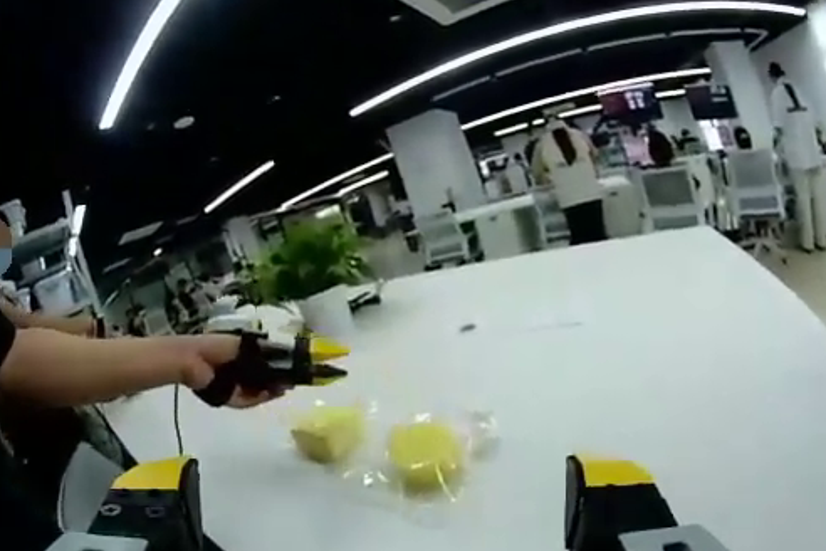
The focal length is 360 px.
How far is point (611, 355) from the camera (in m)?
0.427
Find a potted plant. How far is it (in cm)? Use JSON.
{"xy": [311, 267], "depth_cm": 91.5}
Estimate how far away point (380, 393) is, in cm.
58.0
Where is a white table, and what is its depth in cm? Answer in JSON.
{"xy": [647, 363], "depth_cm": 37.0}
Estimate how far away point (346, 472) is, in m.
0.407
